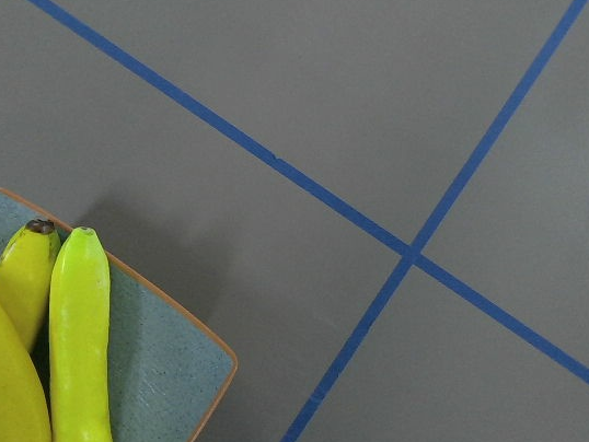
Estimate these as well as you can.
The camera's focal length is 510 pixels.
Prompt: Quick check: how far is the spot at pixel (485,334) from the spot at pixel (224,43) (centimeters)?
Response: 31.7

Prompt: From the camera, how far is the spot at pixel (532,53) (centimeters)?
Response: 42.5

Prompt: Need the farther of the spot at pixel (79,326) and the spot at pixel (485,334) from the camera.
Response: spot at pixel (485,334)

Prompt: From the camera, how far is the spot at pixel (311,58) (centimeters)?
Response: 41.8

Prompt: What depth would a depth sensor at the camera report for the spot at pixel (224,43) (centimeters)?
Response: 41.6

